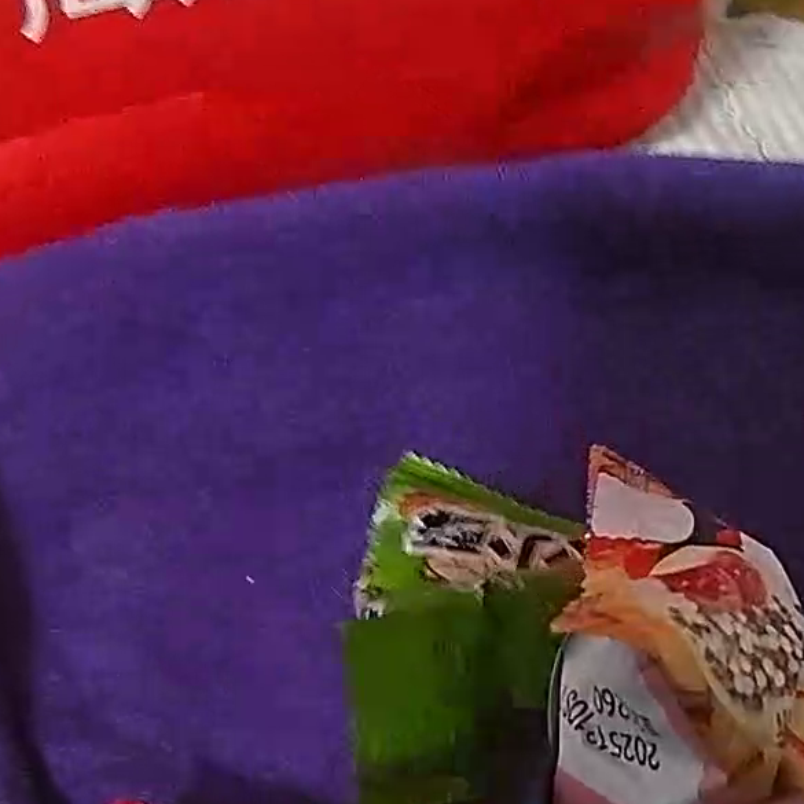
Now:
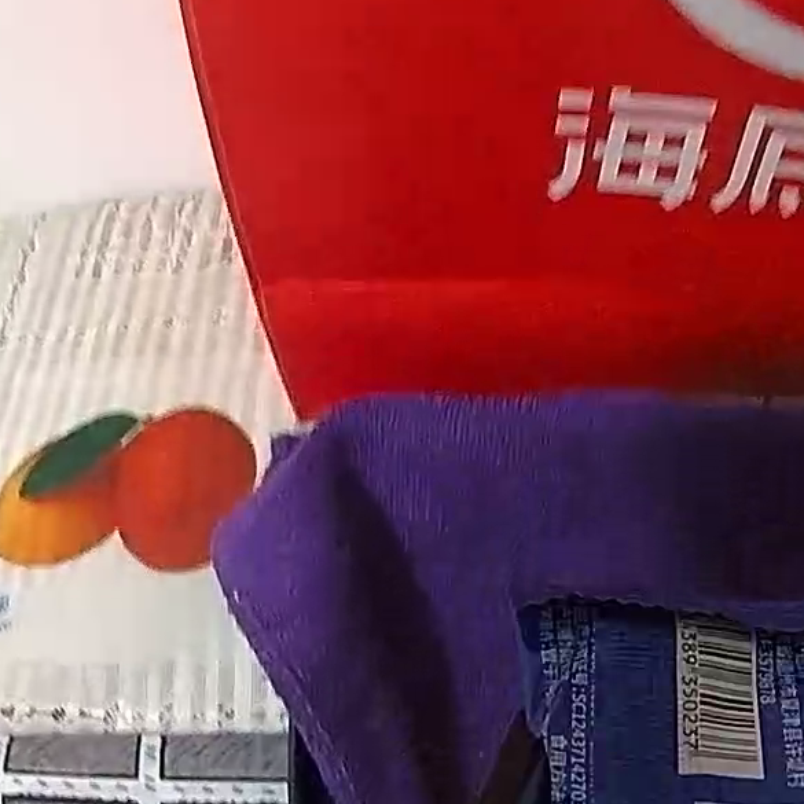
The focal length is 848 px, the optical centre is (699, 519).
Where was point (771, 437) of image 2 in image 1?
[293, 226]
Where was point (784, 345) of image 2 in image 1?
[325, 133]
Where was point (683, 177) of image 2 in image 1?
out of view
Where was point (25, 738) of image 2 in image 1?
out of view
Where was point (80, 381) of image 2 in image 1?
out of view
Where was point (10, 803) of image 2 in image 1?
out of view
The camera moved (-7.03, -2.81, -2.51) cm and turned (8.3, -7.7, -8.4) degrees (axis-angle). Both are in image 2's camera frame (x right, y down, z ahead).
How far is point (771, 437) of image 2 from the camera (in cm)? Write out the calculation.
Same point in image 1: (293, 226)
Lens distortion: too large to triangulate
Depth ≈ 19.4 cm
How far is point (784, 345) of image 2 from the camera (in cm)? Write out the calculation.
Same point in image 1: (325, 133)
Lens distortion: too large to triangulate
Depth ≈ 20.9 cm
